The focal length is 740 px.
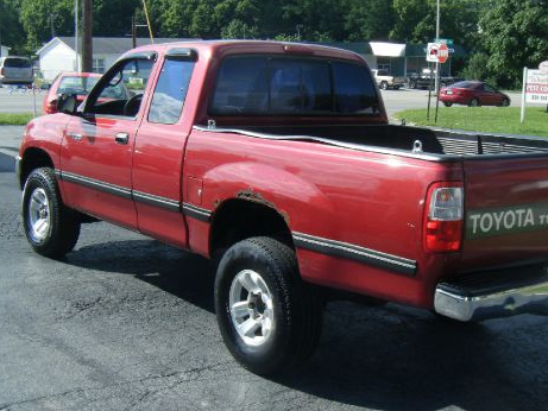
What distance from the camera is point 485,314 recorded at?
3.45 metres

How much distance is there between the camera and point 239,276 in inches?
176

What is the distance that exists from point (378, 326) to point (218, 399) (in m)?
1.69

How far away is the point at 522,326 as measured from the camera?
546cm

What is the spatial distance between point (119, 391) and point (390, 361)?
167cm

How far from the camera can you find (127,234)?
7945 millimetres

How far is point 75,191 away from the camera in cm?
628

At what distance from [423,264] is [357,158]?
63 cm

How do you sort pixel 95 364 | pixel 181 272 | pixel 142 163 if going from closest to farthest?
pixel 95 364 < pixel 142 163 < pixel 181 272

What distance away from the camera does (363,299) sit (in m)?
4.26

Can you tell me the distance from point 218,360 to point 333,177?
4.83ft

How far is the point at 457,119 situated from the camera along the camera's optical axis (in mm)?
28309

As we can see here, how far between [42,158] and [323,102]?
300cm

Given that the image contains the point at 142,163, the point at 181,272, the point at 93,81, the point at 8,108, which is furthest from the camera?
the point at 8,108

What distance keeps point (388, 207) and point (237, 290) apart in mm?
1291

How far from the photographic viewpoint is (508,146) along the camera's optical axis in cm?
534

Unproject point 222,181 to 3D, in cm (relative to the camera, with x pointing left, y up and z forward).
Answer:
(31, 15, 452)

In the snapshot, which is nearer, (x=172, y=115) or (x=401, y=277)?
(x=401, y=277)

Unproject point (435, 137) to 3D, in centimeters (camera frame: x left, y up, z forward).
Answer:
(-127, 54, 584)

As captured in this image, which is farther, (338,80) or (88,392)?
(338,80)

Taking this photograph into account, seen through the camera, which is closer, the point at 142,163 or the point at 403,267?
the point at 403,267

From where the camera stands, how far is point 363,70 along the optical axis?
6091mm

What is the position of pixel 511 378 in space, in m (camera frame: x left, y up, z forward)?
(-1.41, -1.03, 4.46)
